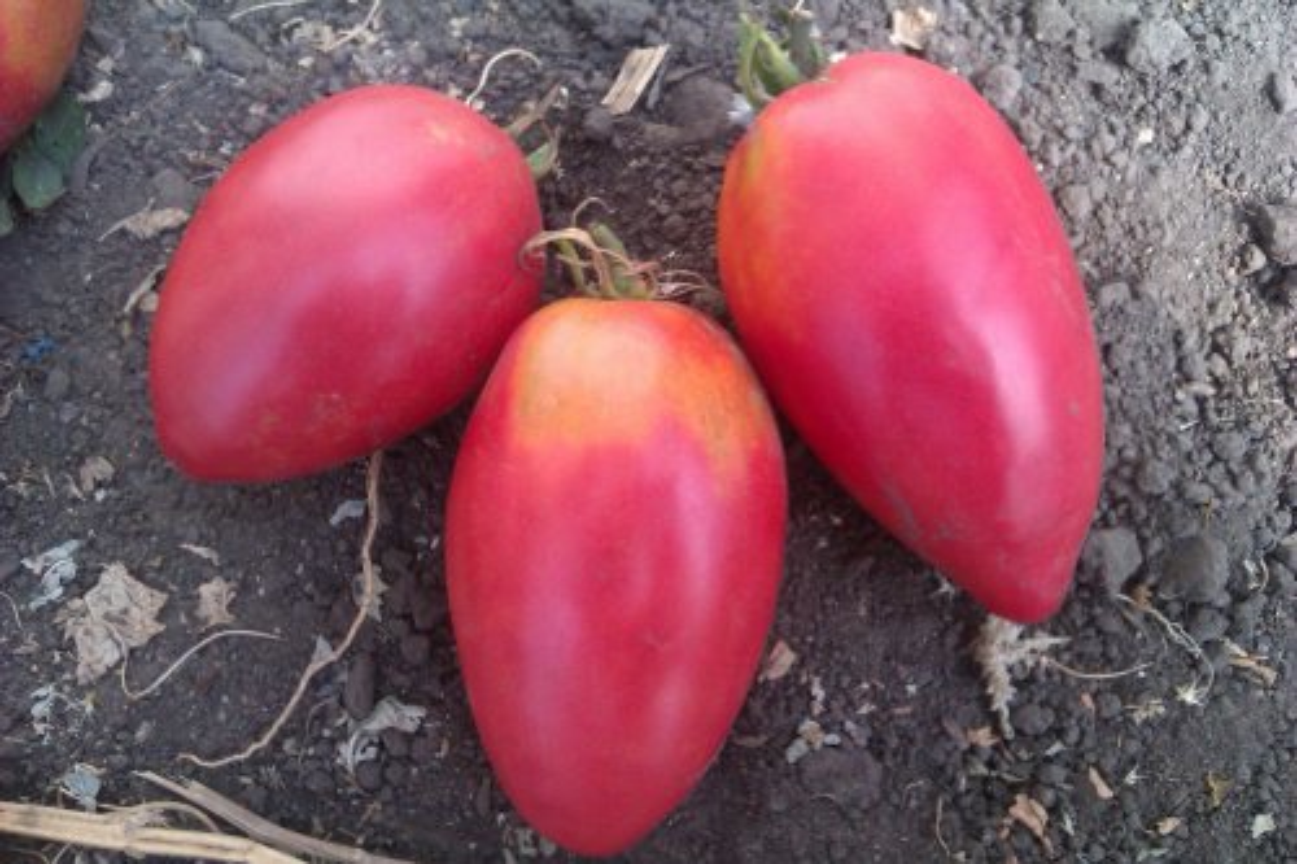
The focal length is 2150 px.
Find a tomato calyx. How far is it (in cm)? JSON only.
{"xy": [613, 265], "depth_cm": 41.2}
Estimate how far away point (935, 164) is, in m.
0.38
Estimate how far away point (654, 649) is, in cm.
37.5
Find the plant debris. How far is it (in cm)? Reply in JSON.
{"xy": [110, 621], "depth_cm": 44.4}
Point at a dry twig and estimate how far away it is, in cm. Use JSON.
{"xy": [322, 655], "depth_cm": 43.8}
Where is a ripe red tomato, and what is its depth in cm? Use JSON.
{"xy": [922, 320], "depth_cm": 37.6}
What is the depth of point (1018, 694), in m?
0.43
